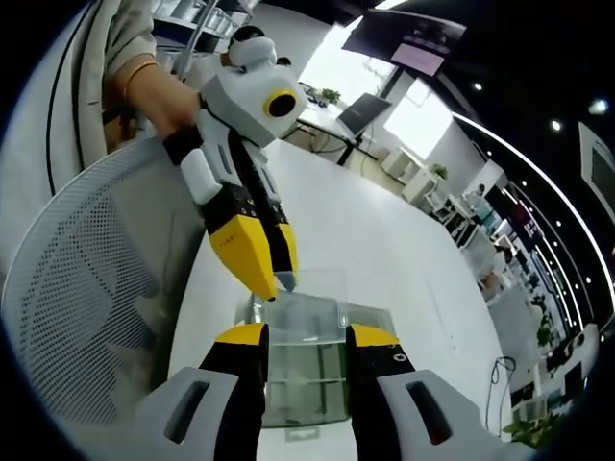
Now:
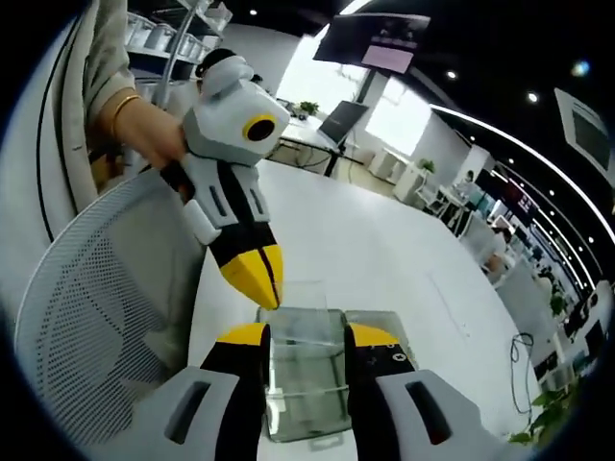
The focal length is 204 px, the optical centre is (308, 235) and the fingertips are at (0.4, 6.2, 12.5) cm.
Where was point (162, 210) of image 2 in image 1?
[169, 177]
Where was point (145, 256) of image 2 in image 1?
[145, 221]
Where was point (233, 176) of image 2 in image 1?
[244, 150]
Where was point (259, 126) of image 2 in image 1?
[281, 101]
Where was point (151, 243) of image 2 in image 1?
[153, 208]
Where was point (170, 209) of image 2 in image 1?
[177, 177]
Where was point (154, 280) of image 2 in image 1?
[151, 245]
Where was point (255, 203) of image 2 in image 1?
[266, 181]
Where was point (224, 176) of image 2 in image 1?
[233, 148]
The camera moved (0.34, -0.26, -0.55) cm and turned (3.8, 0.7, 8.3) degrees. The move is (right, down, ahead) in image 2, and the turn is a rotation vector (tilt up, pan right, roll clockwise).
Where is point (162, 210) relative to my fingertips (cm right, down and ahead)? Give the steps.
In image 1: (169, 177)
Lens distortion: too large to triangulate
Depth ≈ 21.4 cm
Right of the camera ≈ -18.8 cm
Down from the camera ≈ -3.2 cm
From the fingertips = (right, down, depth) - fingertips = (-18.8, -3.2, 21.4) - (0.4, 6.2, 12.5) = (-19.2, -9.4, 8.9) cm
Is that point where the fingertips would close? no
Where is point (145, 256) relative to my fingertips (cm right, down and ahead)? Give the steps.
In image 1: (145, 221)
Lens distortion: too large to triangulate
Depth ≈ 18.3 cm
Right of the camera ≈ -19.2 cm
Down from the camera ≈ 2.6 cm
From the fingertips = (right, down, depth) - fingertips = (-19.2, 2.6, 18.3) - (0.4, 6.2, 12.5) = (-19.6, -3.6, 5.8) cm
Is that point where the fingertips would close? no
